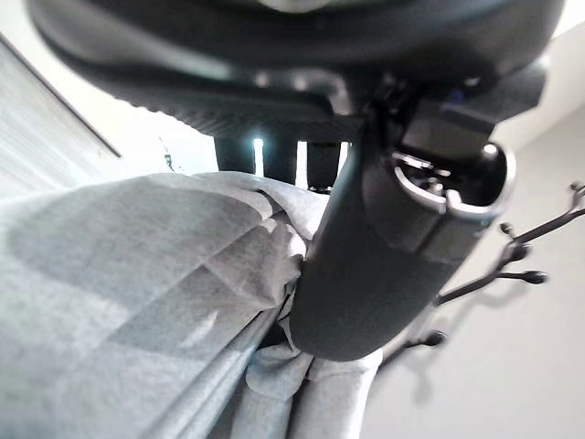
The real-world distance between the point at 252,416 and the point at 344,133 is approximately 0.097 meters.
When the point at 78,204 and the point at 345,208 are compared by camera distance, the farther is the point at 78,204.
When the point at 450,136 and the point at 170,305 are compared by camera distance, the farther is the point at 170,305.
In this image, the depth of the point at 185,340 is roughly 0.082 meters.
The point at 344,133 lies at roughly 0.076 meters from the camera.
